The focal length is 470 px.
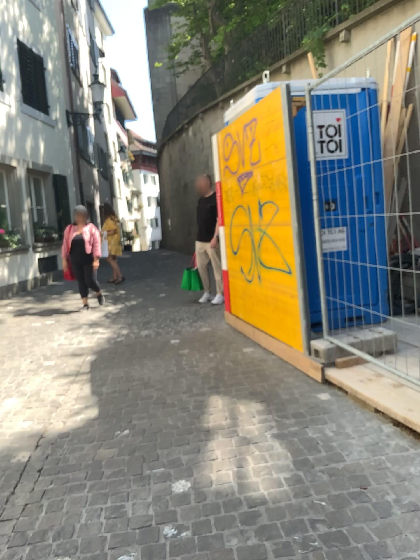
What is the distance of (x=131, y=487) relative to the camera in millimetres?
2301

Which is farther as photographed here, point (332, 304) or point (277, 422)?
point (332, 304)

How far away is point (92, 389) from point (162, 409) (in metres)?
0.81

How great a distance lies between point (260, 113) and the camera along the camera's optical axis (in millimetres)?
3859

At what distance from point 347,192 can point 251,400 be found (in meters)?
2.20

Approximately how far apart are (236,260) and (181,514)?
3.13 m

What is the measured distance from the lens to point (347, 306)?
4.45 m

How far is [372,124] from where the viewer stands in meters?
4.28

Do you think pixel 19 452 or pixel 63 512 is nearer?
pixel 63 512

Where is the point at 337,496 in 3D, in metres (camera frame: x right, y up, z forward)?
(0.56, -0.96, 2.06)

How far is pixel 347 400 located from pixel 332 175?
2.15 metres

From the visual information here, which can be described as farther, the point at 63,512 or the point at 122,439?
the point at 122,439

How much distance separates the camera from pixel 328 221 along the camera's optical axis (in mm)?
4316

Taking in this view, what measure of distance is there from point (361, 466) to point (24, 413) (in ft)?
7.68

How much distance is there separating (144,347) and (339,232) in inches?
87.3

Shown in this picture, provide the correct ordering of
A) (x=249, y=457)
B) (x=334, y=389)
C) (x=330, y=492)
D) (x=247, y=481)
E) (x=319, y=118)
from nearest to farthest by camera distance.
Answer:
(x=330, y=492) → (x=247, y=481) → (x=249, y=457) → (x=334, y=389) → (x=319, y=118)

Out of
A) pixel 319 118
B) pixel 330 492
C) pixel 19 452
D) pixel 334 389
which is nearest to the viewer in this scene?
pixel 330 492

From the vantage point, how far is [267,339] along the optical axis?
4.33 metres

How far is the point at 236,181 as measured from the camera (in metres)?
4.62

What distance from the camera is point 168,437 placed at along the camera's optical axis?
2787 millimetres

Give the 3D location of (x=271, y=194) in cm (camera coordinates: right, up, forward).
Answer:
(50, 69, 387)

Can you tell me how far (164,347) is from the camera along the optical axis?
4.65m

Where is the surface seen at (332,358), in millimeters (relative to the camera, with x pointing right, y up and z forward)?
(900, -595, 3459)
